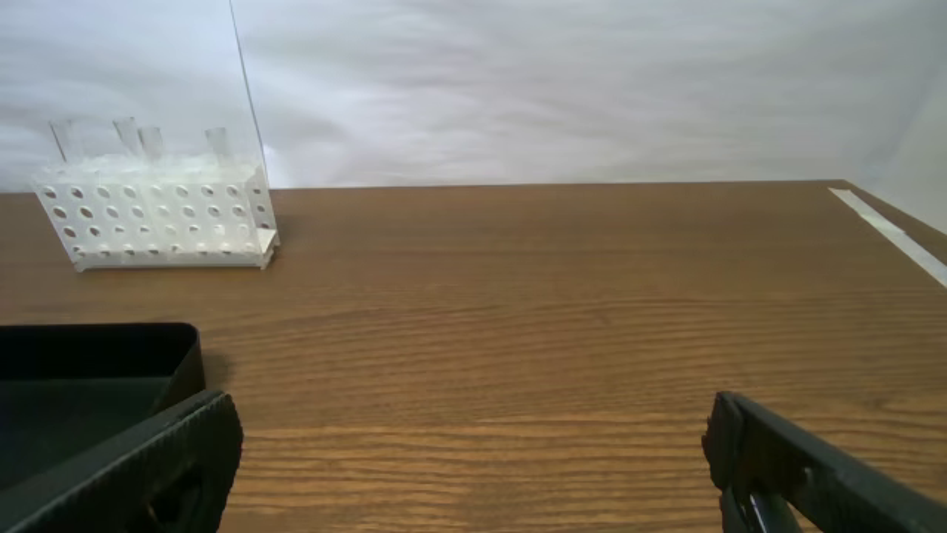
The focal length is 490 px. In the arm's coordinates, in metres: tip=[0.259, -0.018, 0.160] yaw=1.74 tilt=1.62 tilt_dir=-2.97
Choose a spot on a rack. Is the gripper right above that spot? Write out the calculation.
Rack: at (157, 215)
Where the gripper would land: below the picture
Error right in the picture: about -0.296 m
Error up in the picture: about 0.296 m
Picture right, in the arm's axes = (cos(yaw), sin(yaw)) = (cos(1.74), sin(1.74)) = (-0.168, 0.986)
Picture up, in the arm's axes = (-sin(yaw), cos(yaw)) = (-0.986, -0.168)
Move = error right * picture right + error up * picture up = -0.296 * (-0.168, 0.986) + 0.296 * (-0.986, -0.168) = (-0.242, -0.342) m
Goal = tip + move = (0.259, -0.018) + (-0.242, -0.342) = (0.017, -0.360) m
Distance to move = sqrt((-0.242)^2 + (-0.342)^2) = 0.419 m
Lined up (within 0.02 m)? 0.419 >= 0.02, so no
